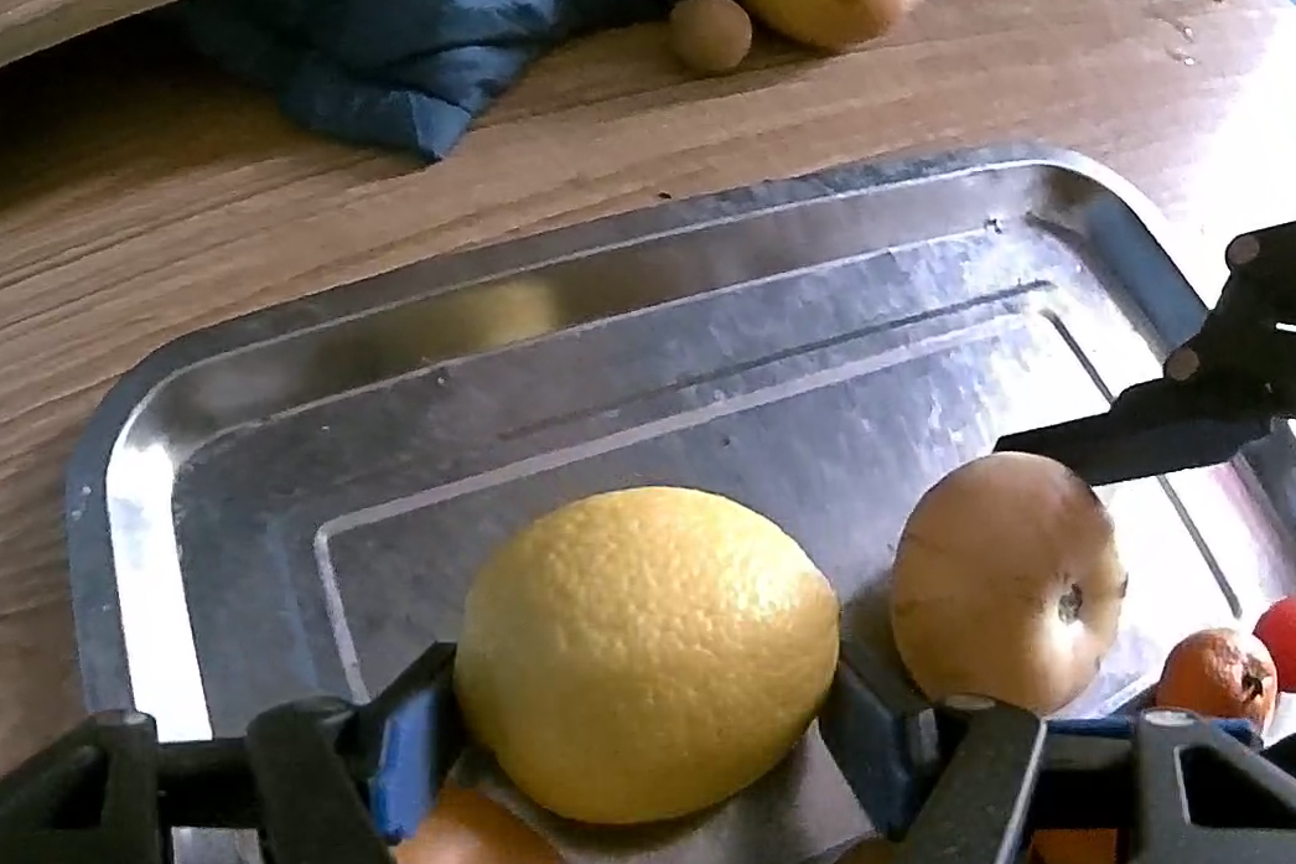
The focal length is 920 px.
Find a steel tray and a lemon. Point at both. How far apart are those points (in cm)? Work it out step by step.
Steel tray: at (139, 449), depth ≈ 18.2 cm
Lemon: at (647, 652), depth ≈ 12.4 cm
Difference in the image plane ≈ 11.6 cm
Depth difference = 18.2 − 12.4 = 5.8 cm
Distance = √(difference in the image plane² + depth difference²) = √(11.6² + 5.8²) = 13.0 cm
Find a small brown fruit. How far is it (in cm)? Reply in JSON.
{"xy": [710, 31], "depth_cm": 26.4}
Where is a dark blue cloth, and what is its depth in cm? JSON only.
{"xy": [413, 40], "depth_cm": 24.1}
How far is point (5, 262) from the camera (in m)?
0.222
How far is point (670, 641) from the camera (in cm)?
12.5
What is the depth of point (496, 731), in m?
0.130
